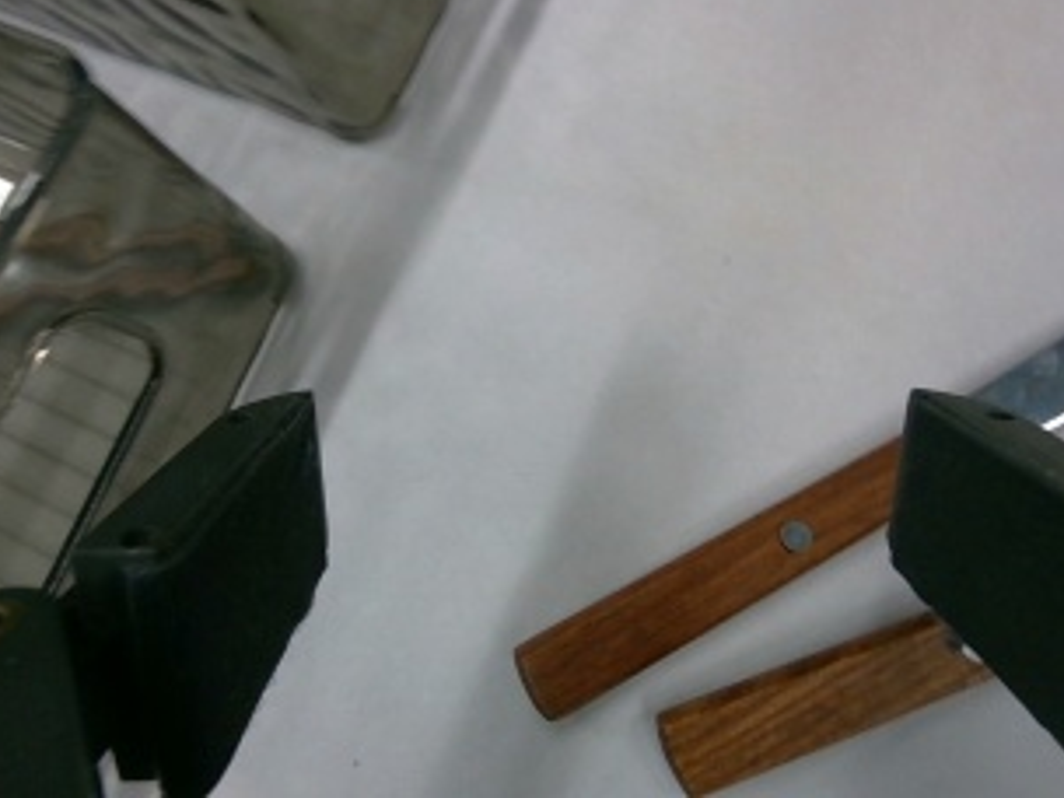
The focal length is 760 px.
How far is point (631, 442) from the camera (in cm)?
16.6
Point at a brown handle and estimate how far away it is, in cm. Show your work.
Position in the image: (603, 645)
Edge pixels: (703, 547), (738, 612)
Size in pixels = sqrt((738 - 703)**2 + (612 - 547)**2) = 74 px
True size ~ 1.4 cm
Distance = focal length * true size / size in pixels = 760 * 1.4 / 74 = 14.4 cm
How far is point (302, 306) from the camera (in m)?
0.185
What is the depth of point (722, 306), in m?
0.170
